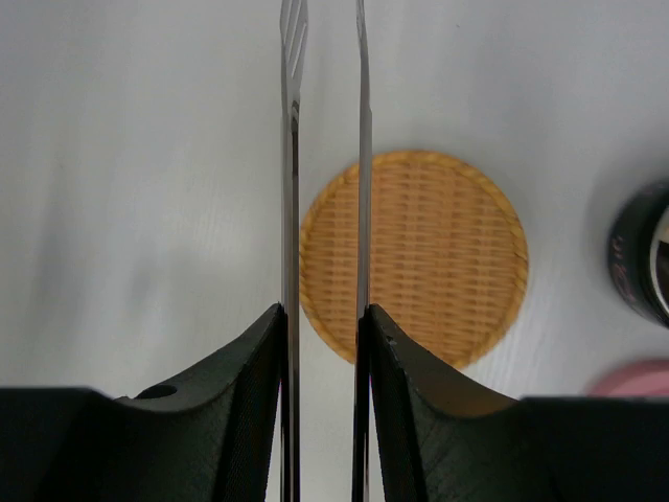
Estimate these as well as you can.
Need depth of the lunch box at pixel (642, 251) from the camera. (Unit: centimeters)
26.0 cm

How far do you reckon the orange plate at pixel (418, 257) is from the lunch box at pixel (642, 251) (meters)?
0.147 m

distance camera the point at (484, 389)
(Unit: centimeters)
7.8 cm

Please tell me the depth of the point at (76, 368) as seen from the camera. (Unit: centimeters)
39.6 cm

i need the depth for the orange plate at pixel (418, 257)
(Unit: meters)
0.328 m

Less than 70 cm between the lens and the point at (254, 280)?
yes

